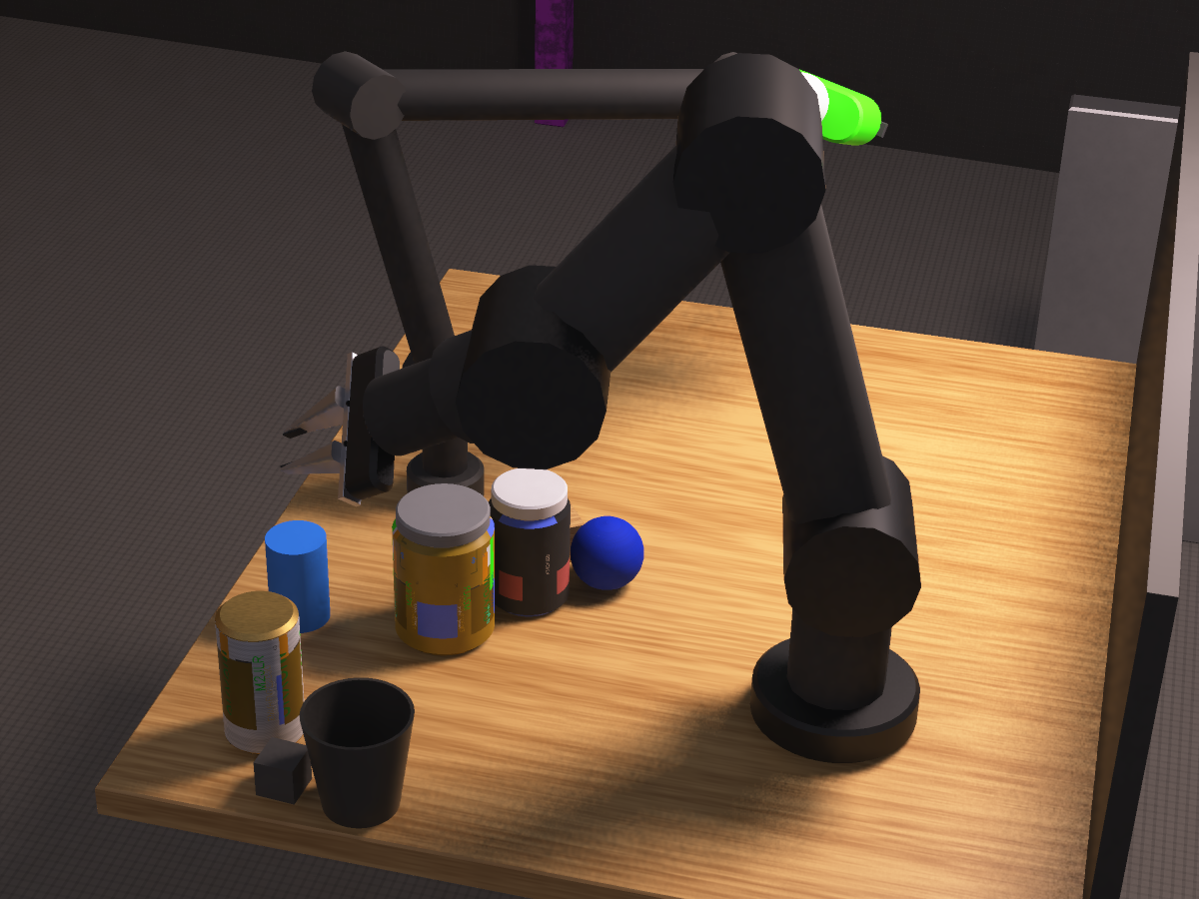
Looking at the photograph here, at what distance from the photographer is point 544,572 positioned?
6.430 ft

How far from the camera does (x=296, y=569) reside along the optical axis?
6.316 ft

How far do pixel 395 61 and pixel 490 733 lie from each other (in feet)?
11.132

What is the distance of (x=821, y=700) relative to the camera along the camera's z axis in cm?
183.0

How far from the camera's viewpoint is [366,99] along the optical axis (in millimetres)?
1848

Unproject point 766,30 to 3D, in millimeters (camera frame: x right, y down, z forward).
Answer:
(353, -884, 4725)

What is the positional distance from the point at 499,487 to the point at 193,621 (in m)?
1.454

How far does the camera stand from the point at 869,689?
5.998 ft

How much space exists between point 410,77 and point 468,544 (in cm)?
39.5

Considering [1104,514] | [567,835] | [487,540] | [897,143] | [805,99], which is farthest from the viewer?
[897,143]

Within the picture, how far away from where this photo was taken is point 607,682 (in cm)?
191.2

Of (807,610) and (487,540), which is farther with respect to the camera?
(487,540)

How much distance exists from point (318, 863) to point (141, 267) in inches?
67.14

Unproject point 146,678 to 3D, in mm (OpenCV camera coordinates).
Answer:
(-642, 325, 3176)

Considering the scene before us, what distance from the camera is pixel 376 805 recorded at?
1737 millimetres

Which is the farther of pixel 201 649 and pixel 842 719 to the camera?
pixel 201 649

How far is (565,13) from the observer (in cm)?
468.5
